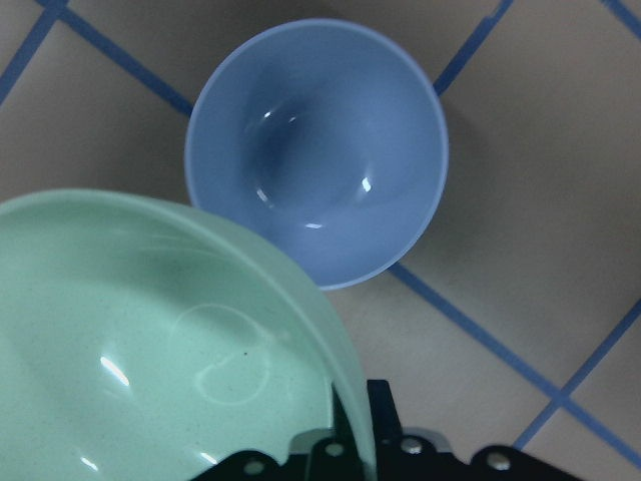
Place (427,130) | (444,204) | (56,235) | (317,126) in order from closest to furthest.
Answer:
(56,235) → (427,130) → (317,126) → (444,204)

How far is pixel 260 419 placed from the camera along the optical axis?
16.3 cm

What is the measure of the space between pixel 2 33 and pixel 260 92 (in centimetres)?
17.9

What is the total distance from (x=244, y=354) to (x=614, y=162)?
12.70 inches

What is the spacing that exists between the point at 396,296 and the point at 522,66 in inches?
7.44

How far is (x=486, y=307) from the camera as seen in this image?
36.0 centimetres

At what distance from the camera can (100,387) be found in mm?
163

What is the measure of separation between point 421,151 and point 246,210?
0.392ft

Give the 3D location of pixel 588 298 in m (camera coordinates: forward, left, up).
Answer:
(0.364, -0.208, -0.044)

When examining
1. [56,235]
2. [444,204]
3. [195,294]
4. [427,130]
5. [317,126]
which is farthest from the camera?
[444,204]

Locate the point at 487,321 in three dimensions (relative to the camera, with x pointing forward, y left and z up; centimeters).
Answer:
(36.2, -12.8, -6.1)

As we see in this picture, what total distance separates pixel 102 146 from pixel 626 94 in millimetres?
378

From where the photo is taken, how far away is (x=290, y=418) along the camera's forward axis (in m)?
0.16

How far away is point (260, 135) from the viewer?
31.5cm

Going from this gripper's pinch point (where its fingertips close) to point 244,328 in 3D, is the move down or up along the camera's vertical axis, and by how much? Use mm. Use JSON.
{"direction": "up", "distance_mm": 28}

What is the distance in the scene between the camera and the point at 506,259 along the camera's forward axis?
0.35 metres

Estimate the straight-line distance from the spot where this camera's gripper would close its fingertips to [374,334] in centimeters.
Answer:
19.9

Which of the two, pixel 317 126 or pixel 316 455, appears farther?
pixel 317 126

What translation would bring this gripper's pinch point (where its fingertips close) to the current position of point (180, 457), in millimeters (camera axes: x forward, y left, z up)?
(6, 63, -19)

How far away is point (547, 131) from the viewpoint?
1.116 ft

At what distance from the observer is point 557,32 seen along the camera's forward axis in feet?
1.08

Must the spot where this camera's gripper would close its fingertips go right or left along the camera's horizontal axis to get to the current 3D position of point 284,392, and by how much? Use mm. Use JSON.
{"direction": "left", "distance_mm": 26}

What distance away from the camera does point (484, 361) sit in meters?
0.37

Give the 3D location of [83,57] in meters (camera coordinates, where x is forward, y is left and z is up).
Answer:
(0.311, 0.161, 0.124)

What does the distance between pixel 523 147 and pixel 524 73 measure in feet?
0.17

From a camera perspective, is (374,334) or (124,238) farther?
(374,334)

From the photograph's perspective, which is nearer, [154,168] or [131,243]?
[131,243]
